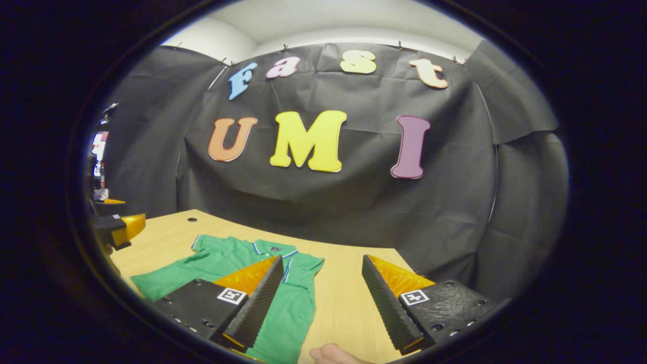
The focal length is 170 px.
* **measured depth of the spot at pixel (314, 118) (centimetres):** 70.2
* **the spot at pixel (428, 86) depth value (centimetres):** 54.6
* **the spot at pixel (345, 294) compared to the spot at pixel (237, 238), nearer:** spot at pixel (345, 294)
* **the spot at pixel (278, 107) or the spot at pixel (429, 168) in front:** spot at pixel (429, 168)
* **spatial distance the spot at pixel (397, 89) to the spot at pixel (237, 238) (centimetres):** 106.6
* **the spot at pixel (397, 89) z-depth (centimetres):** 60.1
